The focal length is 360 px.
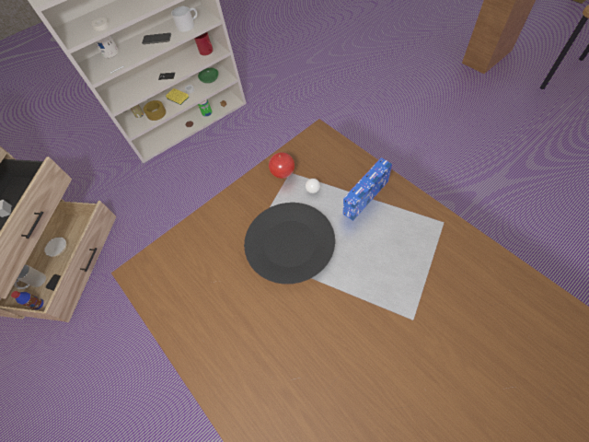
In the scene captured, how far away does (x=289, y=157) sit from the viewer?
1064mm

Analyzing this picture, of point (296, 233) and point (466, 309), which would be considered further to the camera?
point (296, 233)

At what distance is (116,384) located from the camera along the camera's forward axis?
149.9 cm

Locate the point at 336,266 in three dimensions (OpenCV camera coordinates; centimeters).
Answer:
(11.0, 12.0, 94.3)

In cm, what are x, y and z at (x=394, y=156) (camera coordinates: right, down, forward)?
(54.9, -35.7, 197.1)

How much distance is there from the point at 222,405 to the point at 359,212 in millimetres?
593

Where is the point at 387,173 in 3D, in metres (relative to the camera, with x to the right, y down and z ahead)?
(0.264, -0.134, 1.013)

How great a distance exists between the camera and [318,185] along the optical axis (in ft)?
3.417

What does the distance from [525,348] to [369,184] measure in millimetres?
521

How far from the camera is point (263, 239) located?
99.7cm

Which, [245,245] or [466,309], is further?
[245,245]

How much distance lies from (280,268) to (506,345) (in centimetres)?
55.8

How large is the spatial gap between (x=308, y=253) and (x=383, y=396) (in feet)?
1.246

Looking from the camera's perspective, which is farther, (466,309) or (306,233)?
(306,233)

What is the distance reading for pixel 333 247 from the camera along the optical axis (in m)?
0.950

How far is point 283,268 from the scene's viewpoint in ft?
3.109

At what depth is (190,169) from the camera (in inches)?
80.96

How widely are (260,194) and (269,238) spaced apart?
158 mm

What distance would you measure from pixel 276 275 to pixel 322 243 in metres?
0.152

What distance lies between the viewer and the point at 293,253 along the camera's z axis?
969 mm

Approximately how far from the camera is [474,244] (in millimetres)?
939
